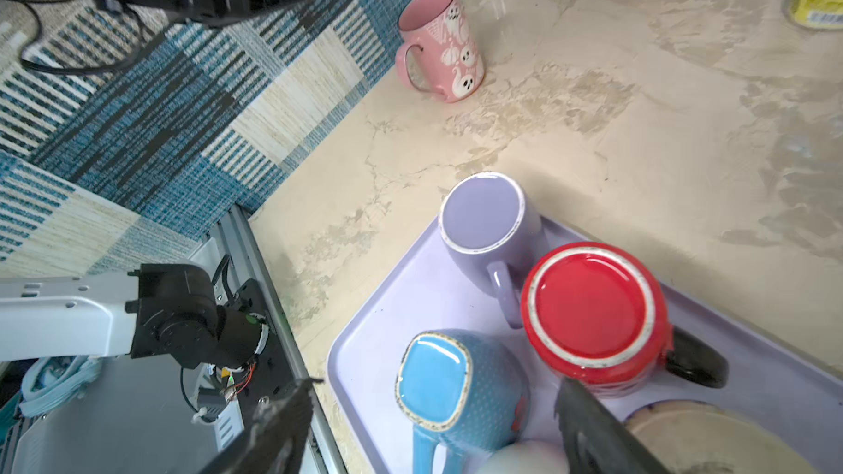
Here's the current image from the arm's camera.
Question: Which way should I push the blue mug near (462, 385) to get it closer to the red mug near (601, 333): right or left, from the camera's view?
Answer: Right.

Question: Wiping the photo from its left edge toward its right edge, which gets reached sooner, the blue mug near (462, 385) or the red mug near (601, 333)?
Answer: The blue mug.

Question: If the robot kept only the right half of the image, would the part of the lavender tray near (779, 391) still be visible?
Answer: Yes.

